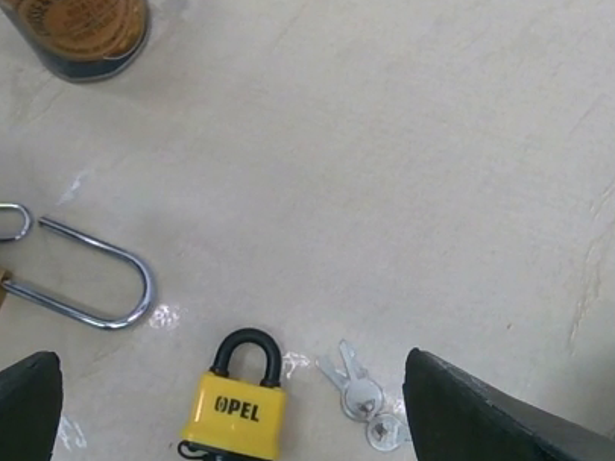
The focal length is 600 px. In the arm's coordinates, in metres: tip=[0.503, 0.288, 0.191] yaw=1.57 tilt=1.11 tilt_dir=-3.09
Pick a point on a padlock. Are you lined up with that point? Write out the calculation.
Padlock: pixel (230, 434)
Going straight down, the gripper lands at: (266, 396)
Gap right in the picture ≈ -0.018 m
Gap up in the picture ≈ -0.018 m
Picture right, in the arm's axes = (cos(yaw), sin(yaw)) = (cos(1.57), sin(1.57)) = (0.001, 1.000)
Picture up, in the arm's axes = (-sin(yaw), cos(yaw)) = (-1.000, 0.001)
Move = gap right × picture right + gap up × picture up = -0.018 × (0.001, 1.000) + (-0.018) × (-1.000, 0.001) = (0.018, -0.018) m
New position = tip + move = (0.503, 0.288) + (0.018, -0.018) = (0.521, 0.270) m
Length of the move = √(0.018² + (-0.018)²) = 0.025 m
Lined up (within 0.02 m)? 0.025 ≥ 0.02, so no
